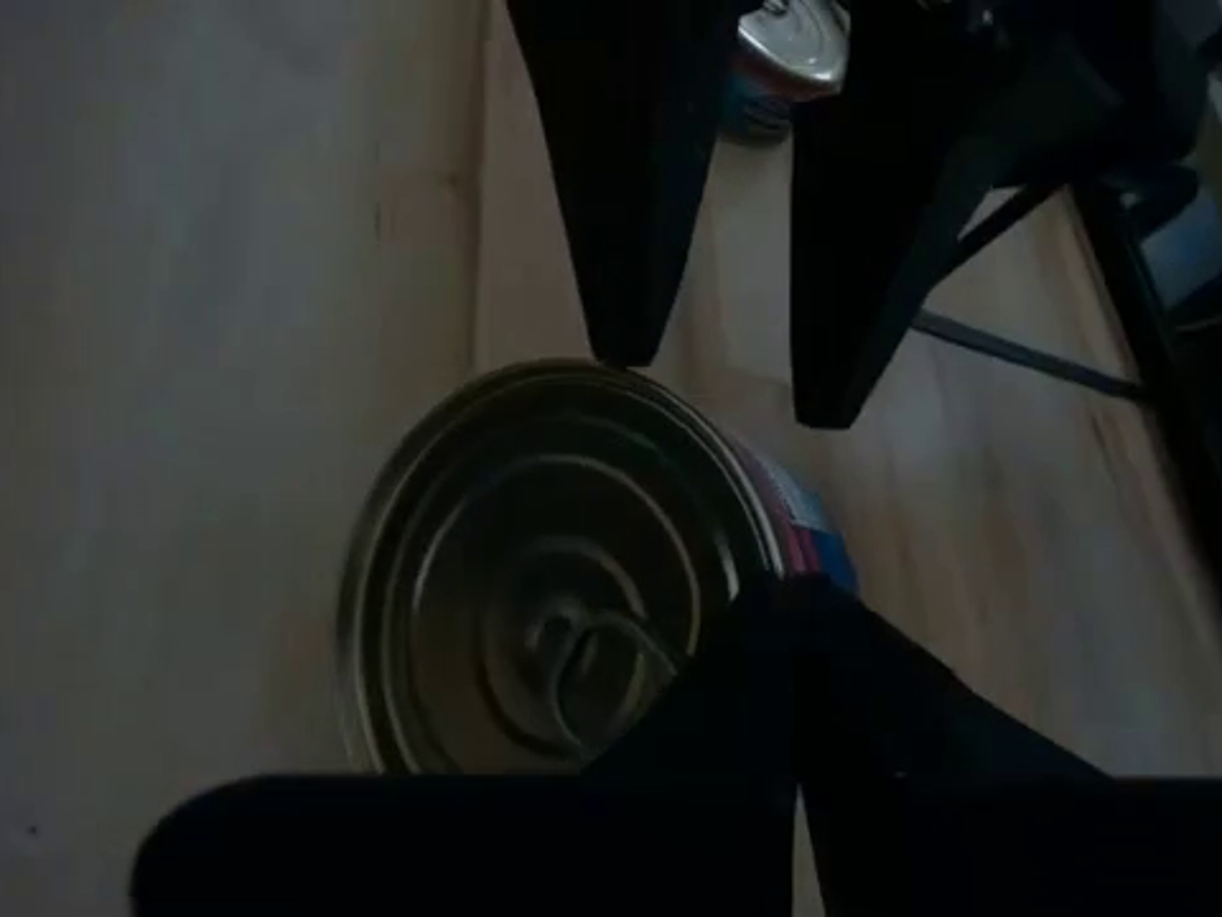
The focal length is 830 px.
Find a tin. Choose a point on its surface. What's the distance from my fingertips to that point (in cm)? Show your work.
Where the fingertips would meet: pixel (794, 603), depth ≈ 10.9 cm
Tin: pixel (574, 520), depth ≈ 12.2 cm
Ahead = object depth − fingertip depth = 12.2 − 10.9 = 1.3 cm
Right of the fingertips ≈ -3.1 cm
Down from the fingertips ≈ -1.0 cm
Distance = √(ahead² + right² + down²) = √(1.3² + (-3.1)² + (-1.0)²) = 3.5 cm
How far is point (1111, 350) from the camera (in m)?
0.47
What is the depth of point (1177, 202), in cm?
50.3
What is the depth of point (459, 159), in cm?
27.9
